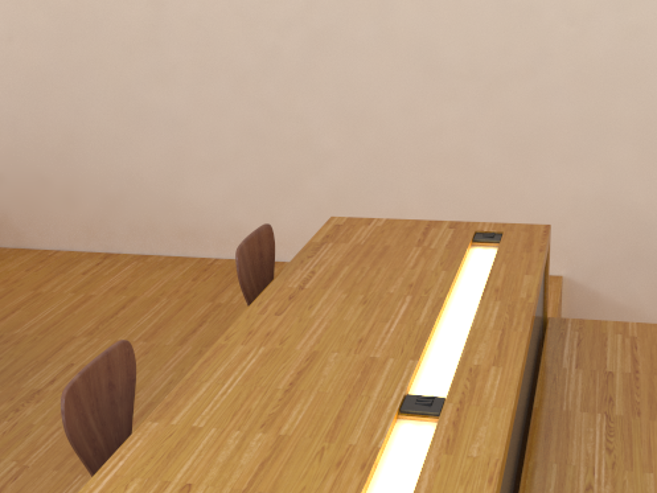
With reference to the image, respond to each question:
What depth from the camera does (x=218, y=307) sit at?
516 centimetres

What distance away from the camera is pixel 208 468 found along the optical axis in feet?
7.53

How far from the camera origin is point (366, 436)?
244cm

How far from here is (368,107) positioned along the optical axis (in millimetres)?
5541

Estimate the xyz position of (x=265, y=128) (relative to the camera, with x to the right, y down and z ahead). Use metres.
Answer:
(-0.31, -0.57, 5.68)

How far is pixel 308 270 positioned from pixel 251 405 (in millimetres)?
1037

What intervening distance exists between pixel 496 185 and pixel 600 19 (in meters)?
0.86

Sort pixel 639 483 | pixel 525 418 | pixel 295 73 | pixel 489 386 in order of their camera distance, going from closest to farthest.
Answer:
pixel 489 386 → pixel 639 483 → pixel 525 418 → pixel 295 73

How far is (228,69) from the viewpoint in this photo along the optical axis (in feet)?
18.5

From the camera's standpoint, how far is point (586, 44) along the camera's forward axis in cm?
525

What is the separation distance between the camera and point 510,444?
2743 millimetres

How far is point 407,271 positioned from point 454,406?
3.32 ft

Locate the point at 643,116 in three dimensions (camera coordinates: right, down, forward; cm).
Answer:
(136, -57, 528)

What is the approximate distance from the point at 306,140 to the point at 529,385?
2508mm

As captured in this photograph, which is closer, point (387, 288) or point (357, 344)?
point (357, 344)

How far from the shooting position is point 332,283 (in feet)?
11.3

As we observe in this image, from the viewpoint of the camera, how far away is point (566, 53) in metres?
5.28

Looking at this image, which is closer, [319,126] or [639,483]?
[639,483]

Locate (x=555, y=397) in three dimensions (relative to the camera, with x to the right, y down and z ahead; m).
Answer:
(0.64, 0.43, 3.43)

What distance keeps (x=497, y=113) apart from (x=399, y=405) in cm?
303

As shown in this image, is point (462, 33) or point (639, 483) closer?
point (639, 483)

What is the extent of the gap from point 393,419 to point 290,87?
130 inches

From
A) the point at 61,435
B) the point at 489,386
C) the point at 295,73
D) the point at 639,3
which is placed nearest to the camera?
the point at 489,386
